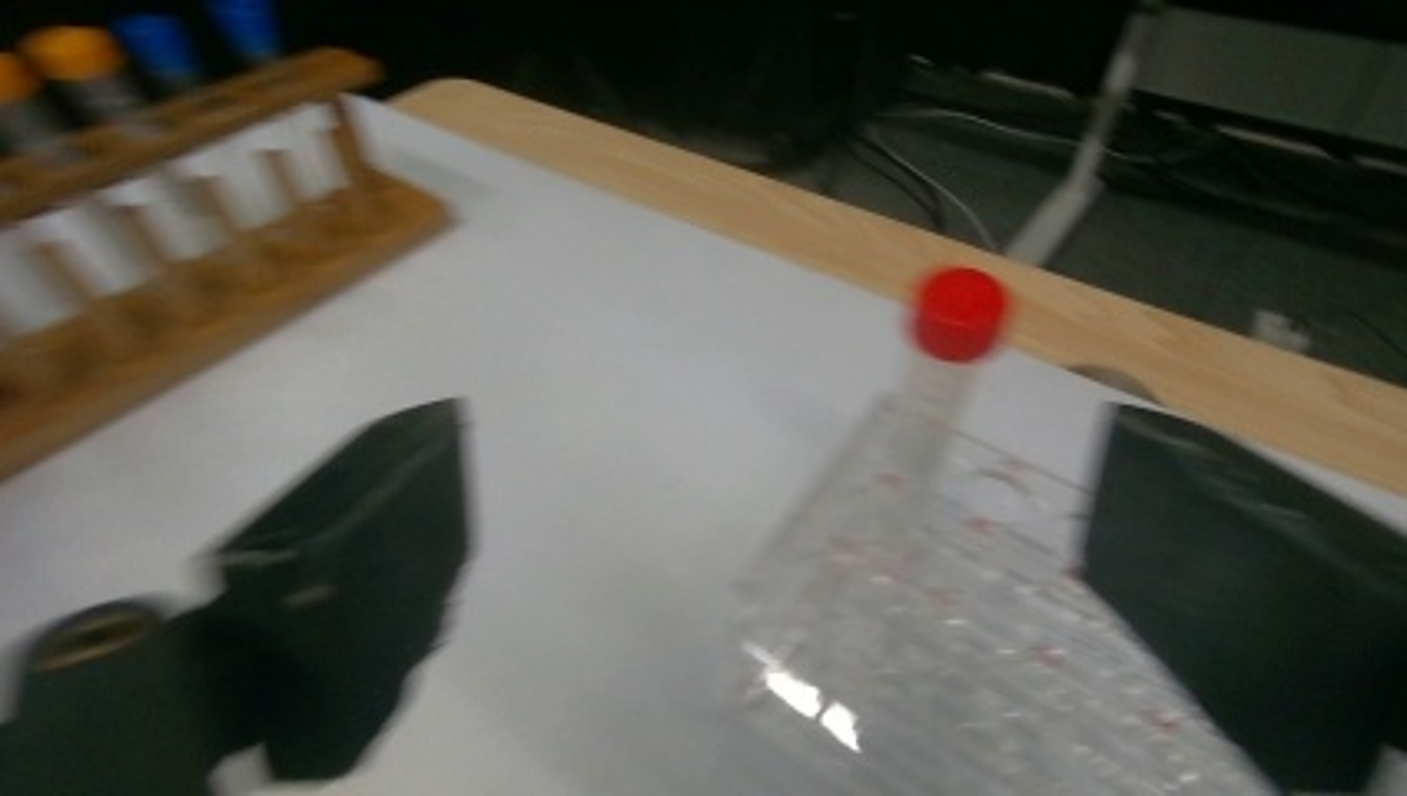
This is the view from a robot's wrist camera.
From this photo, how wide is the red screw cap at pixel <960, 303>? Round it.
The breadth of the red screw cap at pixel <960, 303> is about 2 centimetres.
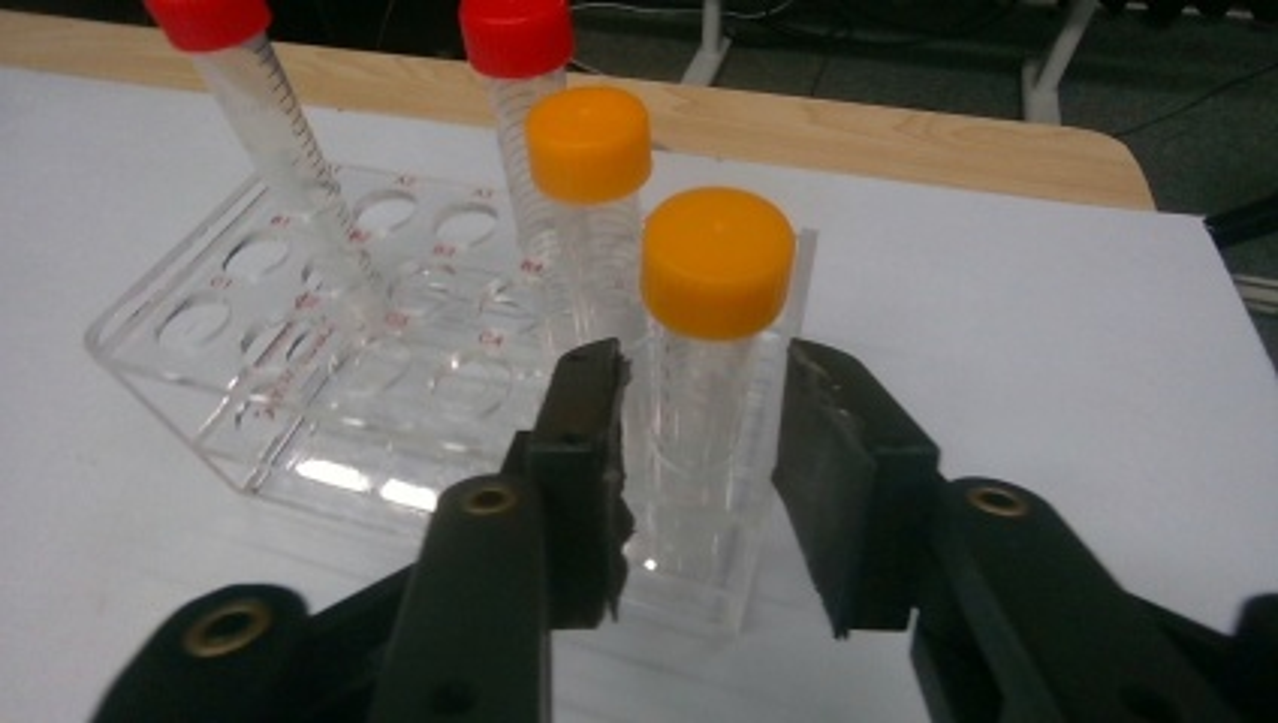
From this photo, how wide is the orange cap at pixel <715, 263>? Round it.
The breadth of the orange cap at pixel <715, 263> is about 2 centimetres.
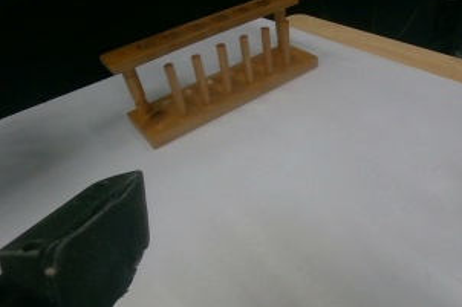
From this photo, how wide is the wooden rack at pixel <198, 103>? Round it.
The breadth of the wooden rack at pixel <198, 103> is about 10 centimetres.
